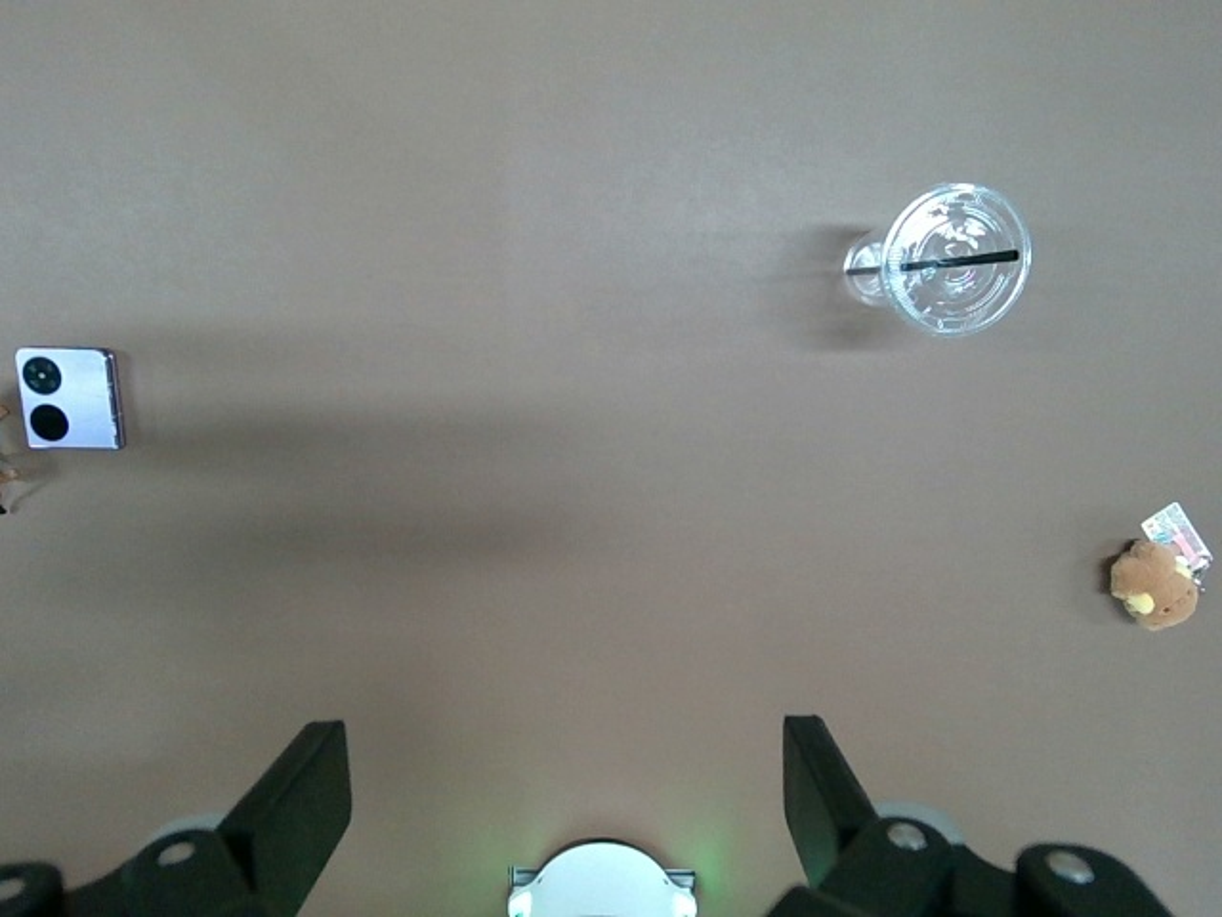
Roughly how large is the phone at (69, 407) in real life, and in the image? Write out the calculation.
Actual span ≈ 8.5 cm
Edges: (69, 348), (69, 447)
Span in pixels = 447 − 348 = 99 px
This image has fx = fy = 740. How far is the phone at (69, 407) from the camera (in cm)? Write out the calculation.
Distance from the camera = focal length × actual span / span in pixels = 740 × 8.5 / 99 = 63.5 cm
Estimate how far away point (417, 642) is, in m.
0.683
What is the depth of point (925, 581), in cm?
67.4
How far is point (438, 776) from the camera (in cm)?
71.3
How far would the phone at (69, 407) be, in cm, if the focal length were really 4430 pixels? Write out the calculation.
Distance from the camera = focal length × actual span / span in pixels = 4430 × 8.5 / 99 = 380.4 cm
